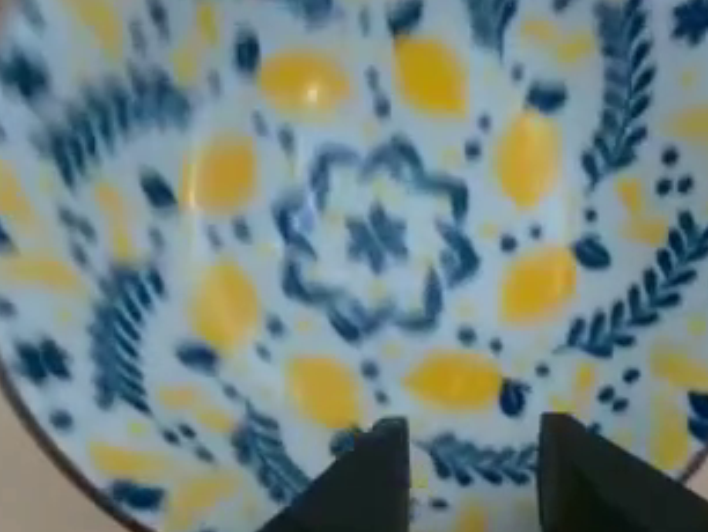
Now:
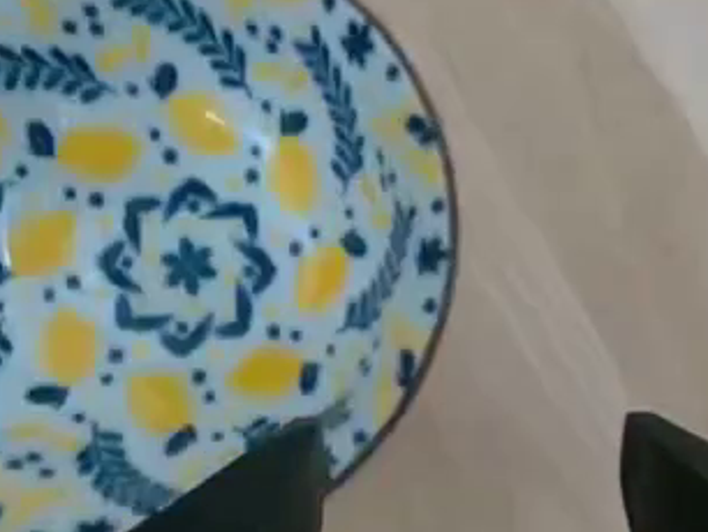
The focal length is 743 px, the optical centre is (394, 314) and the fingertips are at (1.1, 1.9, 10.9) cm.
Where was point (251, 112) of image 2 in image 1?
[495, 75]
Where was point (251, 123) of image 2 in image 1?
[489, 88]
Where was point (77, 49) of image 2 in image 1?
out of view
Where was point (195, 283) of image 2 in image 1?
[381, 260]
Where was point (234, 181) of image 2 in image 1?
[450, 151]
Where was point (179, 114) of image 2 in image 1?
[407, 59]
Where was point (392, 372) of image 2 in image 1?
[678, 415]
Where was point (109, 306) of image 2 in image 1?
[277, 266]
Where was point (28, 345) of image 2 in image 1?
[183, 294]
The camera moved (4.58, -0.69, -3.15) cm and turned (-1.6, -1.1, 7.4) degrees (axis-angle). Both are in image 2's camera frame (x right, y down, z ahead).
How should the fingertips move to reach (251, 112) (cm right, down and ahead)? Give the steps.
Same point in image 1: (495, 75)
Lens distortion: small
Without the rotation = (495, 75) rotated by (1.6, 1.1, -7.4) degrees = (477, 39)
Shift in x = 477 - 251 = 226 px
Pixels from centre = 477 - 394 = 83 px
Depth = (focal length × move right - pixels from centre × move ahead) / shift = (743 × 4.58 - 83 × (-3.15)) / 226 = (3402.94 - (-261.45)) / 226 = 3664.39 / 226 = 16.2 cm
Right of the camera = (x - centre x) × depth / focal length = (251 - 394) × 16.2 / 743 = -3.1 cm
Down from the camera = (y - centre y) × depth / focal length = (112 - 314) × 16.2 / 743 = -4.4 cm
From the fingertips = (right, down, depth) - fingertips = (-3.1, -4.4, 16.2) - (1.1, 1.9, 10.9) = (-4.2, -6.3, 5.3) cm
Is that point where the fingertips would close? no
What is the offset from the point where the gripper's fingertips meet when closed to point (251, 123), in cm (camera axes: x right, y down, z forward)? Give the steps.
Same point in image 1: (489, 88)
Lens distortion: small
Without the rotation = (489, 88) rotated by (1.6, 1.1, -7.4) degrees = (473, 53)
Shift in x = 473 - 251 = 222 px
Pixels from centre = 473 - 394 = 79 px
Depth = (focal length × move right - pixels from centre × move ahead) / shift = (743 × 4.58 - 79 × (-3.15)) / 222 = (3402.94 - (-248.85)) / 222 = 3651.79 / 222 = 16.4 cm
Right of the camera = (x - centre x) × depth / focal length = (251 - 394) × 16.4 / 743 = -3.2 cm
Down from the camera = (y - centre y) × depth / focal length = (123 - 314) × 16.4 / 743 = -4.2 cm
From the fingertips = (right, down, depth) - fingertips = (-3.2, -4.2, 16.4) - (1.1, 1.9, 10.9) = (-4.3, -6.1, 5.5) cm
Is that point where the fingertips would close? no
